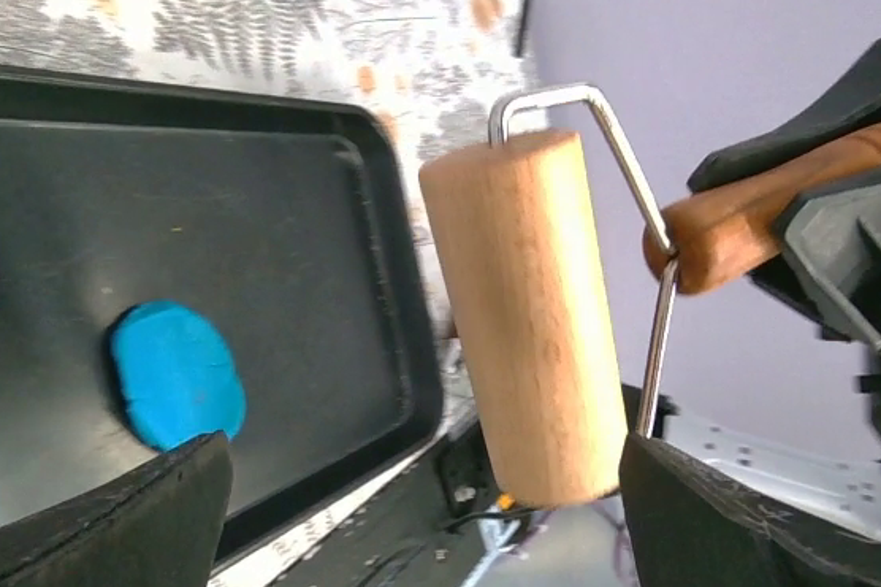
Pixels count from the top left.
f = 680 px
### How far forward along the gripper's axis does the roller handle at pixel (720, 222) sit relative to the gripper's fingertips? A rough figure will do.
Estimated 3in.

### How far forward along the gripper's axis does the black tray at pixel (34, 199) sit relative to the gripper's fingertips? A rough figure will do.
Estimated 7in.

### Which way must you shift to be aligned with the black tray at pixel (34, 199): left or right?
I'd say left.

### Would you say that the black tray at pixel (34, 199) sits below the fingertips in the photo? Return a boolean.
False.

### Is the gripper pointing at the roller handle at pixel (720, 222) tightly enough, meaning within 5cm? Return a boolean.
False

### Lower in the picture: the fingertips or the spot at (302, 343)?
The fingertips are lower in the picture.

